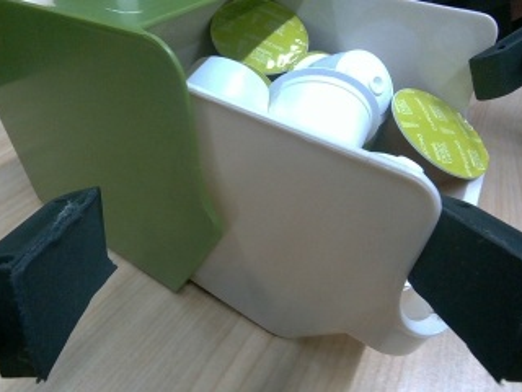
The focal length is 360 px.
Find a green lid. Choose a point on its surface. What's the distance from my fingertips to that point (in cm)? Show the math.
Where the fingertips would meet: at (252, 219), depth ≈ 11.4 cm
Green lid: at (436, 129), depth ≈ 16.4 cm
Forward = object depth − fingertip depth = 16.4 − 11.4 = 5.0 cm
Right of the fingertips ≈ 9.0 cm
Down from the fingertips ≈ -3.8 cm
Distance = √(forward² + right² + down²) = √(5.0² + 9.0² + (-3.8)²) = 11.0 cm
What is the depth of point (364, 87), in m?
0.155
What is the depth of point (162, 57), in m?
0.093
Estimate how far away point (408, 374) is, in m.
0.152
